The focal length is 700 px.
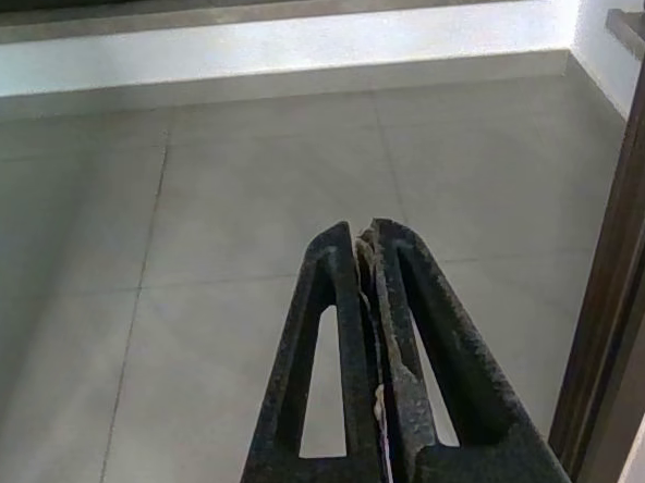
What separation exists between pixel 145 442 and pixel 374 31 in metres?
1.362

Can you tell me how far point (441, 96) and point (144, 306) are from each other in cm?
104.8

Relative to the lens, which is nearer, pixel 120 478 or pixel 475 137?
pixel 120 478

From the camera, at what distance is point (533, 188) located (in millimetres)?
1650

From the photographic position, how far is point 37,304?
4.611 feet

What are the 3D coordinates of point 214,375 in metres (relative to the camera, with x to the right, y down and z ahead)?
(-0.199, 0.245, 1.265)

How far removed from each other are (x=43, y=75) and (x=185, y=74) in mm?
394

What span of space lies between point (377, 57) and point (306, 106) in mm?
298

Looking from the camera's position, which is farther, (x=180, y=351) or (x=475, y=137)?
(x=475, y=137)

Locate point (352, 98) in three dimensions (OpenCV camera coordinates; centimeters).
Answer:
(8.0, -40.0, 197.6)

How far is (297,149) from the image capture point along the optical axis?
179.5 cm

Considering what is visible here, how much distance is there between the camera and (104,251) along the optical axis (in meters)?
1.523

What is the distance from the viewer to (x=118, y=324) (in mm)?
1358

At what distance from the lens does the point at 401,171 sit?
1.728m

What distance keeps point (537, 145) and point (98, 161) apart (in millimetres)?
1114

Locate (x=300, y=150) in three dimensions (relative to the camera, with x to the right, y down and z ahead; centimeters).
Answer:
(-6.0, -23.1, 179.5)

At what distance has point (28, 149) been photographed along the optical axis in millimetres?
1825

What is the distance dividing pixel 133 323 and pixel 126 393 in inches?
6.52

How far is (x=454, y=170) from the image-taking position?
1.720m

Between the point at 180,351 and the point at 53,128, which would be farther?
the point at 53,128

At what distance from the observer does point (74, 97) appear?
198.8 centimetres
